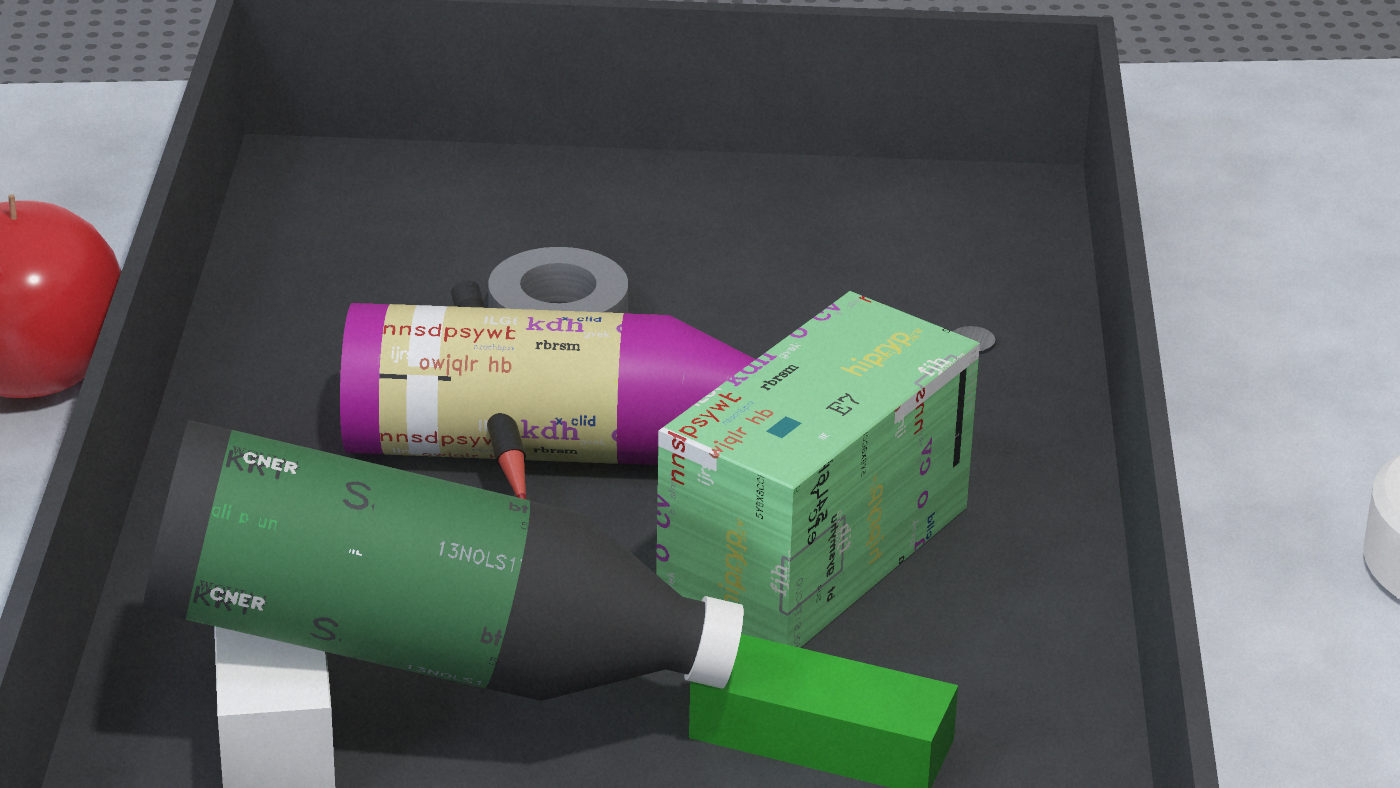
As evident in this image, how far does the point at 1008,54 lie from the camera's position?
150.8cm

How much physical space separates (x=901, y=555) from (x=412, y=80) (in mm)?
383

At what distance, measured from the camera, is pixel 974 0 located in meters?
3.230

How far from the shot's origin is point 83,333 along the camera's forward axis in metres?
1.334

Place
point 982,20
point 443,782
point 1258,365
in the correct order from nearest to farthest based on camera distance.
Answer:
point 443,782 → point 1258,365 → point 982,20

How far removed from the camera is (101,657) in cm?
122.2

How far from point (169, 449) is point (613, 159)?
11.54 inches

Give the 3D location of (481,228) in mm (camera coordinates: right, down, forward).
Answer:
(-96, -73, 1480)

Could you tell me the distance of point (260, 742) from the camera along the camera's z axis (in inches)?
44.75

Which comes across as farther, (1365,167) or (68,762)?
(1365,167)

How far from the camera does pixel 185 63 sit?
309.1cm

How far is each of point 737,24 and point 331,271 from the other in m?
0.216

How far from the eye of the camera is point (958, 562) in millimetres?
1281

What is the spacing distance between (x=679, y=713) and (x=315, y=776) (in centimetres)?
13.6

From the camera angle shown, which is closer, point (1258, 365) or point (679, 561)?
point (679, 561)

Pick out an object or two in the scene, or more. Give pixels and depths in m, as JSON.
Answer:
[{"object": "box", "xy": [817, 467], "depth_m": 1.196}]

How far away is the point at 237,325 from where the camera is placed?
1.410 meters

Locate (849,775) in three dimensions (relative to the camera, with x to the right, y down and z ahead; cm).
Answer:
(5.2, 13.3, 117.4)
